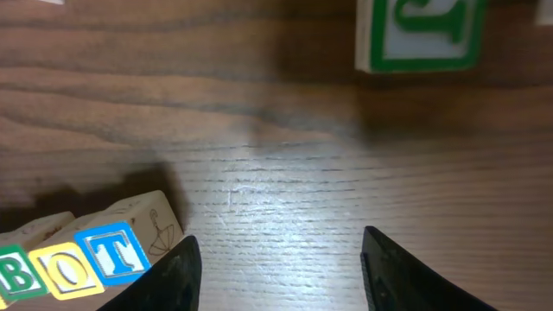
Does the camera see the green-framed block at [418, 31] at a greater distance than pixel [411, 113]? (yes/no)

no

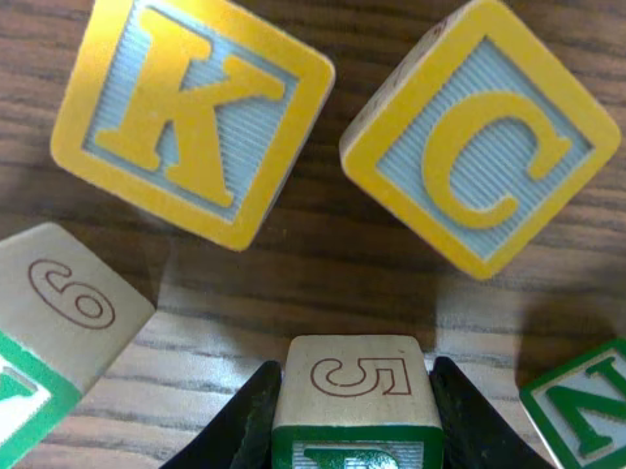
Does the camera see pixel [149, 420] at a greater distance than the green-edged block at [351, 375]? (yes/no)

yes

